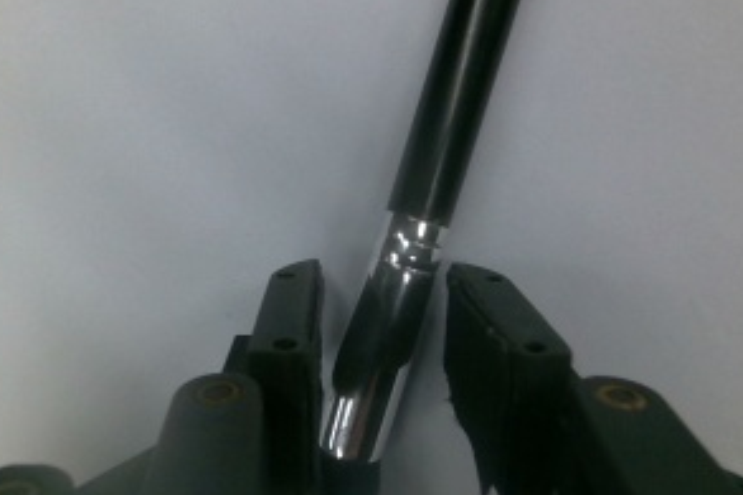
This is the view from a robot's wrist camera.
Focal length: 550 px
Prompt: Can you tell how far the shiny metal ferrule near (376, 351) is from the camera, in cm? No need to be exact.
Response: 9 centimetres

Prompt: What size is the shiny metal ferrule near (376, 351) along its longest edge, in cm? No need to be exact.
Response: 4 centimetres

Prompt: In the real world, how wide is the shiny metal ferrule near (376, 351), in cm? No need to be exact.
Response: 1 centimetre

